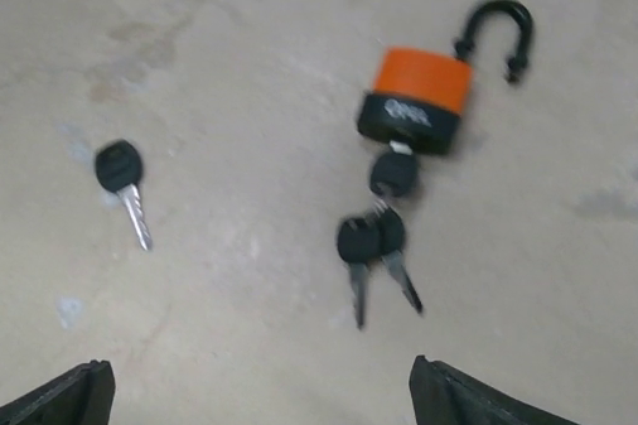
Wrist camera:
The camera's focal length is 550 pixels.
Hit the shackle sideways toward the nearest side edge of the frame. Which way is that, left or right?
right
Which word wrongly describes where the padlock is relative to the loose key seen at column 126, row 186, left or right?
left
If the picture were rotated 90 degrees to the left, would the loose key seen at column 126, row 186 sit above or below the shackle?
below
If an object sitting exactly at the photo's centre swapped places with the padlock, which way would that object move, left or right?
right
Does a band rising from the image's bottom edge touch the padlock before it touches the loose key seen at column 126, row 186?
no
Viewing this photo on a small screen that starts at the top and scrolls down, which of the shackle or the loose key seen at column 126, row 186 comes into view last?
the loose key
